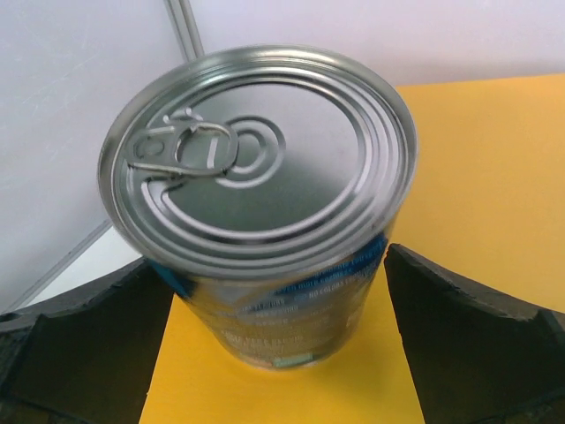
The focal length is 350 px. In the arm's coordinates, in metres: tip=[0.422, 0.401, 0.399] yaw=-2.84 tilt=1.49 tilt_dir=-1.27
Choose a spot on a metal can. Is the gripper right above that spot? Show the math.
Metal can: at (256, 171)
Going straight down, the gripper lands at: (280, 250)
Error right in the picture ≈ -0.001 m
Error up in the picture ≈ -0.010 m (as if seen from straight overhead; perspective puts the point's pixel above the landing spot)
Picture right, in the arm's axes = (cos(yaw), sin(yaw)) = (cos(-2.84), sin(-2.84)) = (-0.955, -0.297)
Picture up, in the arm's axes = (-sin(yaw), cos(yaw)) = (0.297, -0.955)
Move = error right × picture right + error up × picture up = -0.001 × (-0.955, -0.297) + (-0.010) × (0.297, -0.955) = (-0.002, 0.010) m
Goal = tip + move = (0.422, 0.401) + (-0.002, 0.010) = (0.420, 0.411) m
Length of the move = √((-0.002)² + 0.010²) = 0.010 m
Lined up (within 0.02 m)? 0.010 < 0.02, so yes
